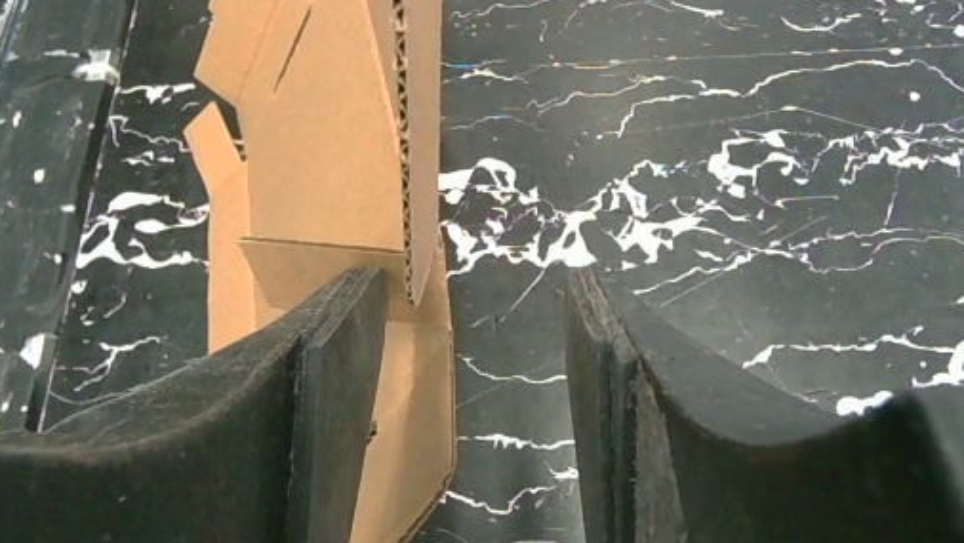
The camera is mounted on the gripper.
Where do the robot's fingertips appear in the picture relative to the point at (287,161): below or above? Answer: Below.
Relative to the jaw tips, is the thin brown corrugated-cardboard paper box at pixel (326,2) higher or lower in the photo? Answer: Higher.
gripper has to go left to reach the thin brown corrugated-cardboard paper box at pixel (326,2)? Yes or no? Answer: Yes.
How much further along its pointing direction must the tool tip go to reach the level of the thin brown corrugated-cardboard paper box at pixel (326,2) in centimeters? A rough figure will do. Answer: Roughly 17cm.
